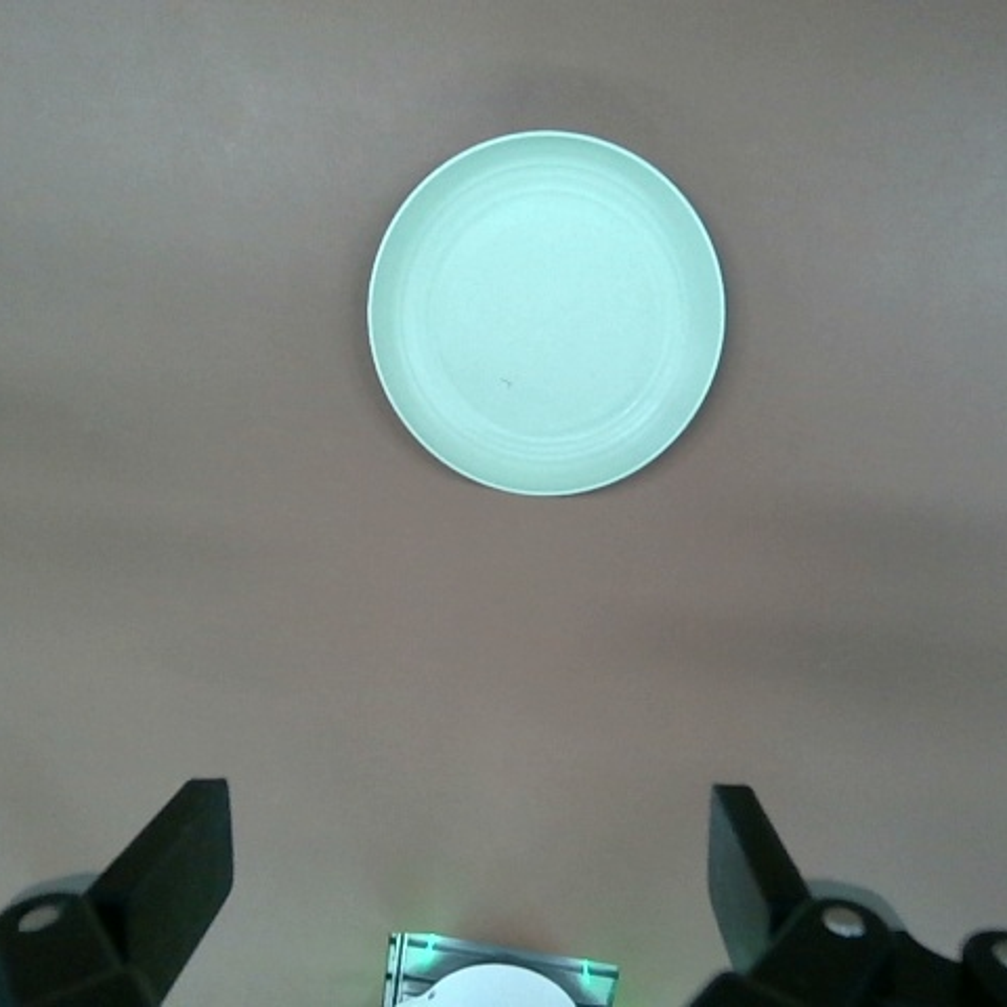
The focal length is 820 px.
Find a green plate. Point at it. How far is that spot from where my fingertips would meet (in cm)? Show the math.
Where the fingertips would meet: pixel (478, 802), depth ≈ 16.4 cm
Green plate: pixel (548, 315), depth ≈ 53.2 cm
Ahead = object depth − fingertip depth = 53.2 − 16.4 = 36.8 cm
Right of the fingertips ≈ 2.2 cm
Down from the fingertips ≈ -18.5 cm
Distance = √(ahead² + right² + down²) = √(36.8² + 2.2² + (-18.5)²) = 41.2 cm
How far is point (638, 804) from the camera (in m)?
0.633
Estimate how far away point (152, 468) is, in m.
0.580
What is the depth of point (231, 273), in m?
0.539
